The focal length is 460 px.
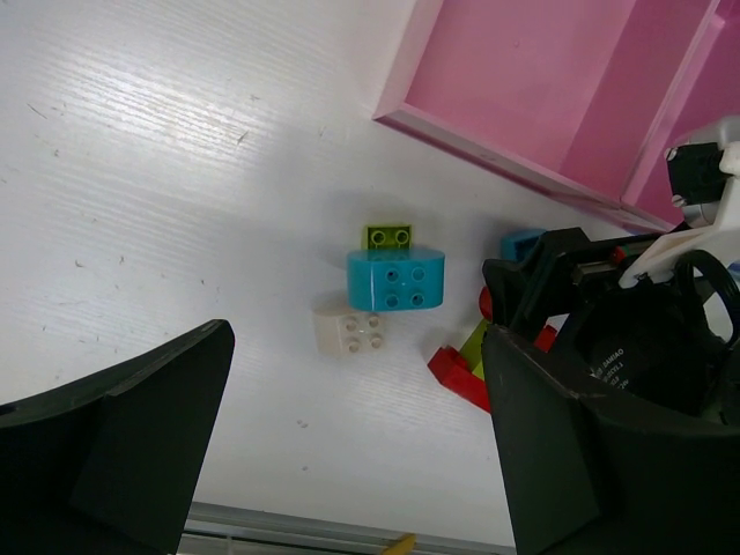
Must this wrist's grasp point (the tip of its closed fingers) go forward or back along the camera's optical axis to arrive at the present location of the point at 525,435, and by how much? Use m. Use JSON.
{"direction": "back", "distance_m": 0.045}

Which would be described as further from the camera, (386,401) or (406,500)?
(406,500)

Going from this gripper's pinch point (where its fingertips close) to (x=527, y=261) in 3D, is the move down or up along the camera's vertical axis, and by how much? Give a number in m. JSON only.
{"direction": "up", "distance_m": 0.027}

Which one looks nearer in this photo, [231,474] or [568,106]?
[568,106]

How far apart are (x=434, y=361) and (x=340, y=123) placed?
0.616 ft

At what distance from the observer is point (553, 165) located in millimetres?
333

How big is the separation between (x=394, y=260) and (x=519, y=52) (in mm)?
172

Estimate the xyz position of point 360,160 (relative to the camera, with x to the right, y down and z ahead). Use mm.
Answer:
(-7, -82, 306)

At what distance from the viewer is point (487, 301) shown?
1.132 ft

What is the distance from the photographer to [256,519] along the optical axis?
0.36m

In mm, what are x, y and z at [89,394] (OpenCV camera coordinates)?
(-53, 21, 84)

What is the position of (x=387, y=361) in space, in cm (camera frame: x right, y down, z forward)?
(1.4, 6.1, 35.0)

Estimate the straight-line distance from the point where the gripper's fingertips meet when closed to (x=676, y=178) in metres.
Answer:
0.15

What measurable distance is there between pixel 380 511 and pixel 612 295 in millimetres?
280

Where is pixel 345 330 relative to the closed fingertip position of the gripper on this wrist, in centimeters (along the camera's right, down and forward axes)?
(-1.1, 1.7, 16.4)

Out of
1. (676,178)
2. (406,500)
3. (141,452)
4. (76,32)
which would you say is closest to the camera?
(141,452)

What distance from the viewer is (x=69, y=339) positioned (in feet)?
0.98

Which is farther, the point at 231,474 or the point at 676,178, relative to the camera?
the point at 231,474

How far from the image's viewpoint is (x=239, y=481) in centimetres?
35.1

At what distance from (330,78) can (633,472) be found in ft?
0.93

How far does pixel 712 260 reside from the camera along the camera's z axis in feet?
0.61

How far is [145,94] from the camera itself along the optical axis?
271mm

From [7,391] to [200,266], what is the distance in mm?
153

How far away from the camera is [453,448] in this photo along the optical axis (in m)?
0.38

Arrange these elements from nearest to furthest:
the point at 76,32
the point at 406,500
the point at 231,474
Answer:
the point at 76,32, the point at 231,474, the point at 406,500

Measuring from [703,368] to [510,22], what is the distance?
24.2 centimetres

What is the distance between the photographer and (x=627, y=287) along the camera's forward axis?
0.678ft
